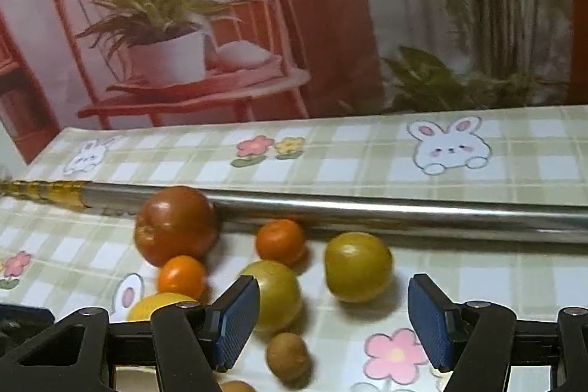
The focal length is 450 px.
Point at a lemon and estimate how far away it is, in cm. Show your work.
Location: (359, 262)
Edge pixels: (358, 232), (358, 302)
Apparent span = 302 - 232 = 70 px
Physical span ≈ 4.5 cm
Depth = focal length * physical span / apparent span = 450 * 4.5 / 70 = 28.9 cm
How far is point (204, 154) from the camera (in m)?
0.480
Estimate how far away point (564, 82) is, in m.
0.577
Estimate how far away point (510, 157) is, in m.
0.373
